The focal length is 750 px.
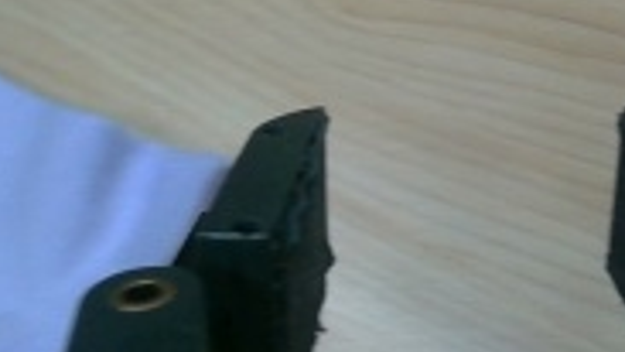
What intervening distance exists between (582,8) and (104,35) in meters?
0.13

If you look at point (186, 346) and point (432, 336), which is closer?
point (186, 346)

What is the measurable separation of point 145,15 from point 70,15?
0.02 metres

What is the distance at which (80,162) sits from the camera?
18.5 centimetres

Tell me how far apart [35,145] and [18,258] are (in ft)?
0.10

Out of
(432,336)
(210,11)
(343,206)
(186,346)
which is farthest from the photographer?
(210,11)

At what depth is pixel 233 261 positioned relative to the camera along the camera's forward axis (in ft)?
0.24

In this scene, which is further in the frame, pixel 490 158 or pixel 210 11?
pixel 210 11

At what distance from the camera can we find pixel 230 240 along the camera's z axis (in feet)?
0.24

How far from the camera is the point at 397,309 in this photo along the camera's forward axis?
15.4cm

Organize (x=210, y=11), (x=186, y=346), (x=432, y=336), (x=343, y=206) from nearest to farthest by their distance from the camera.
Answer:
(x=186, y=346)
(x=432, y=336)
(x=343, y=206)
(x=210, y=11)

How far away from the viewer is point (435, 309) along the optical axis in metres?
0.15

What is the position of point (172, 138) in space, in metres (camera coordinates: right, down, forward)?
(-0.034, -0.010, 0.191)

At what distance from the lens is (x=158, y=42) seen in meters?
0.21

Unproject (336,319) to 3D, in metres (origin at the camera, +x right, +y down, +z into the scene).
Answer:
(0.006, 0.029, 0.156)

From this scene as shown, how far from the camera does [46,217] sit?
0.18 metres

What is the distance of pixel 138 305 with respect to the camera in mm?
70

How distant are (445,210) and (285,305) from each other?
9.4 centimetres

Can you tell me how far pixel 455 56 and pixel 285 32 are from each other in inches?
1.89

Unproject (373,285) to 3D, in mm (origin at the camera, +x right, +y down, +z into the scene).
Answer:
(13, 23, 158)

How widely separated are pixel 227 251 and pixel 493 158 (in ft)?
0.35

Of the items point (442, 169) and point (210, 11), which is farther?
point (210, 11)

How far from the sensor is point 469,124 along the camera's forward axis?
0.569 feet
